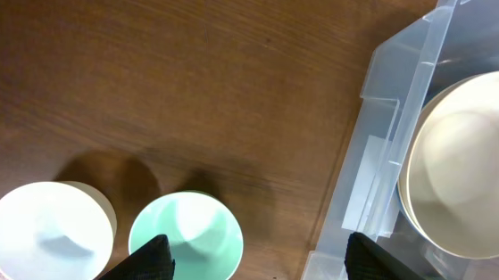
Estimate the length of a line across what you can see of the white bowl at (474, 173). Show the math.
True size ≈ 19.6 cm
Edge pixels: (474, 78), (474, 258)
Size in the image = 258 - 78 = 180 px
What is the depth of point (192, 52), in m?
0.329
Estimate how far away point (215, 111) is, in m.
0.341
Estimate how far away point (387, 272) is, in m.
0.067
